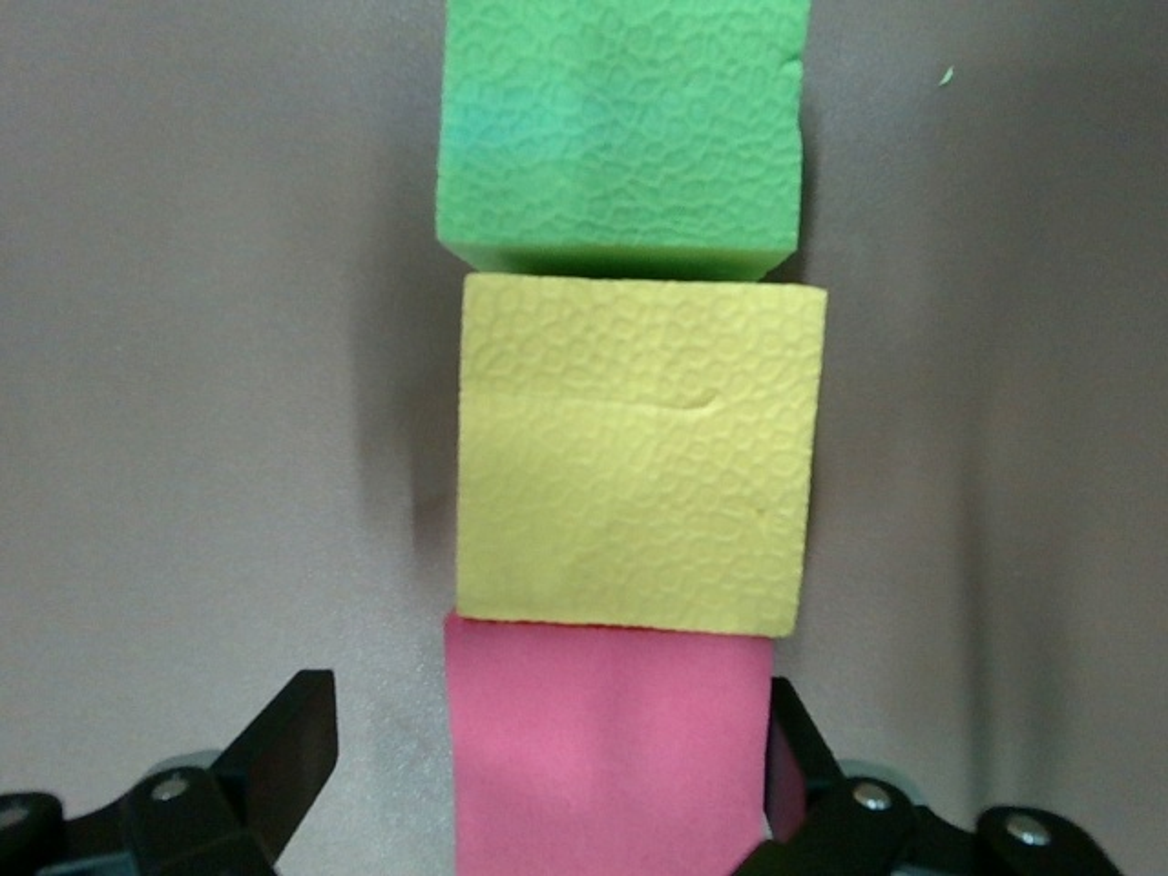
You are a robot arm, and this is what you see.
1. depth from camera for the yellow block near (639, 411)
A rough figure will do. Tell me briefly.
Close to 0.12 m.
2. depth from camera for the green block near (623, 132)
A rough figure will do. Tell me briefly.
Close to 0.12 m.
3. Before I do anything, I need to know how wide the yellow block near (639, 411) is. A rough figure will do. Tell me briefly.
Approximately 0.06 m.
